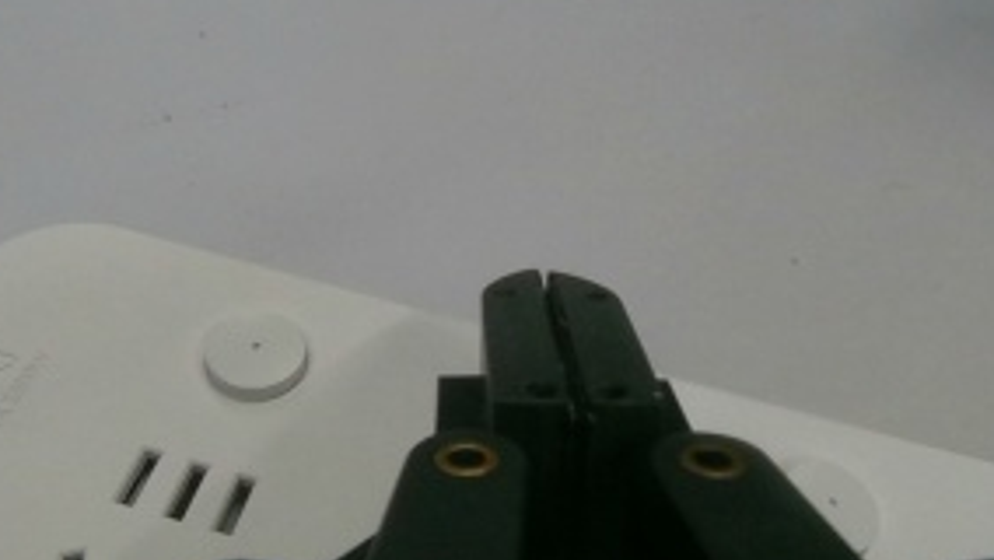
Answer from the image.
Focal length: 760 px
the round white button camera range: 0.11 meters
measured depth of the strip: 0.10 meters
